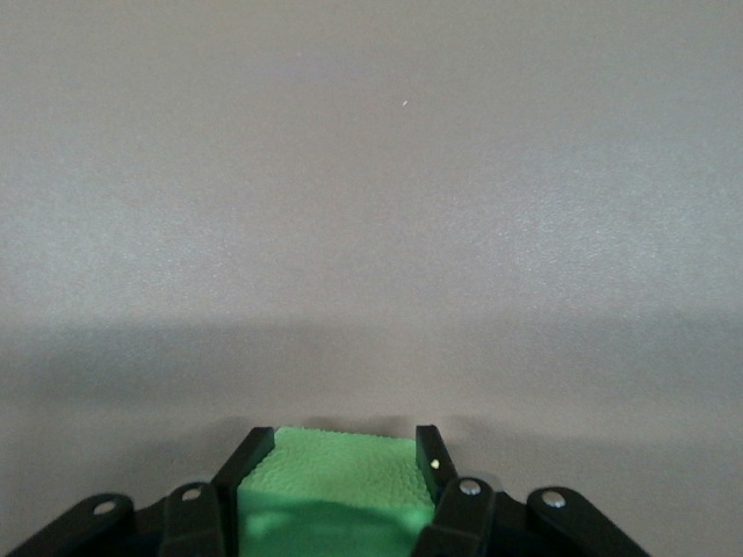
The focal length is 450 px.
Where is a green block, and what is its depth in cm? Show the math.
Pixel: (331, 492)
Endpoints: (238, 492), (427, 492)
Apparent span = 427 - 238 = 189 px
Actual span ~ 5.2 cm
Depth = focal length * actual span / apparent span = 450 * 5.2 / 189 = 12.4 cm
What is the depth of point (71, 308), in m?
0.184
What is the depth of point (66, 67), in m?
0.188
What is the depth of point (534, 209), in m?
0.178
